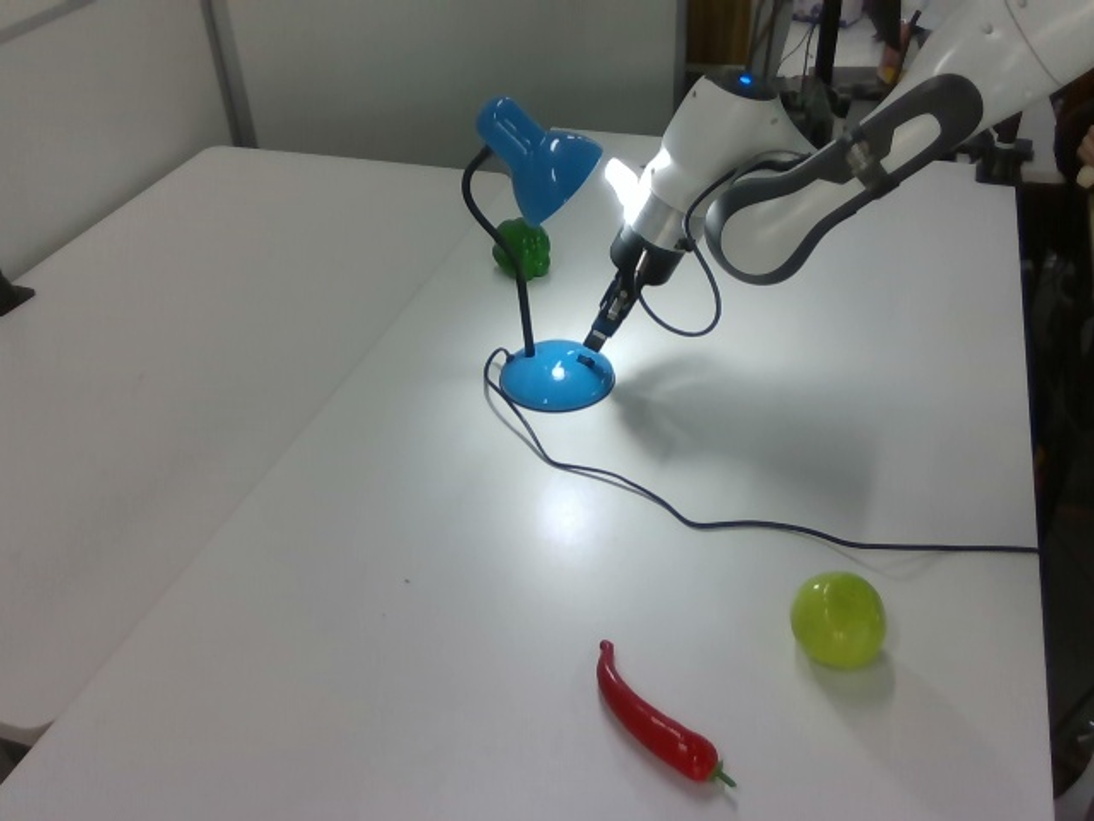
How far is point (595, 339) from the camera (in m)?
1.204
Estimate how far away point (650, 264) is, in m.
1.099
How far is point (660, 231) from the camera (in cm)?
106.4
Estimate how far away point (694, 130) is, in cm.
99.6
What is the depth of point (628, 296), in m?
1.125
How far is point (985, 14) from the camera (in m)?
0.851
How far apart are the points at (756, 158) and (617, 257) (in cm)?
18.4
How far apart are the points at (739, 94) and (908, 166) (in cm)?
17.7
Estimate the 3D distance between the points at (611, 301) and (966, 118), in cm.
41.6
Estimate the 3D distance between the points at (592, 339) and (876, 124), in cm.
42.9
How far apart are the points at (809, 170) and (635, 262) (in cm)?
24.3
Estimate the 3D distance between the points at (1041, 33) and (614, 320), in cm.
48.0
